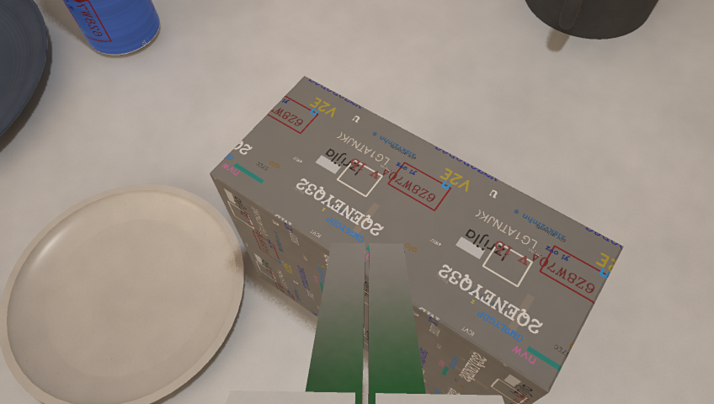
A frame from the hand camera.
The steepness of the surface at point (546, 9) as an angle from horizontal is 89°.
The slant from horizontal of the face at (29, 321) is 19°.
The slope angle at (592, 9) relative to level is 89°.
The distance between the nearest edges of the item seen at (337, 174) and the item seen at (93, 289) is 0.7 centimetres.
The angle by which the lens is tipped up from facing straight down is 29°.
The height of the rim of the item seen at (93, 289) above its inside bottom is 0.8 centimetres.
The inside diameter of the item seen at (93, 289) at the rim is 12.2 centimetres.
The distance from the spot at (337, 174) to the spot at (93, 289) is 17.7 centimetres.
